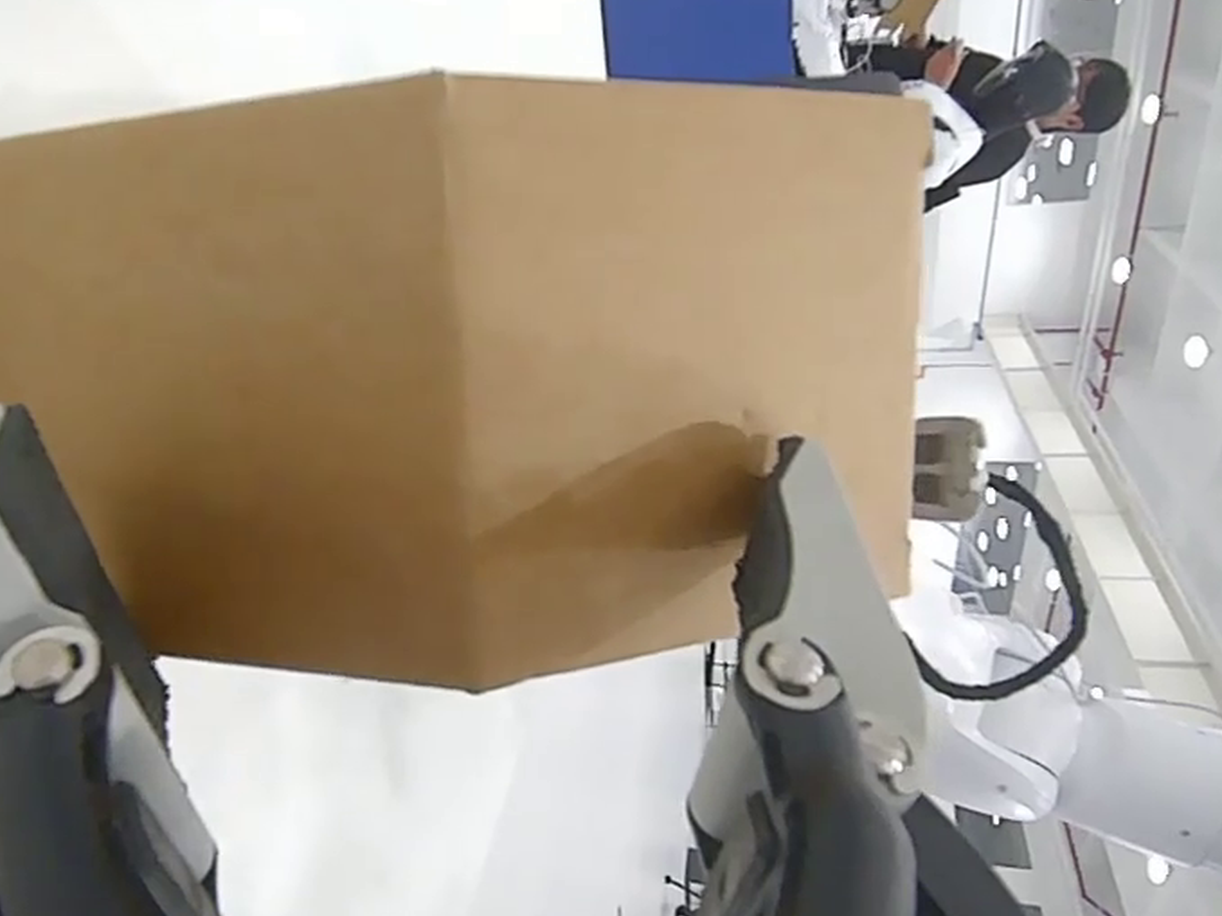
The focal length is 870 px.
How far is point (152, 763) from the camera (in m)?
0.084
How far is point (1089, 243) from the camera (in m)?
6.119
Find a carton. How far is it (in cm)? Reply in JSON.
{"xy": [445, 366], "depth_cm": 10.4}
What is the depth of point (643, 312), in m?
0.114
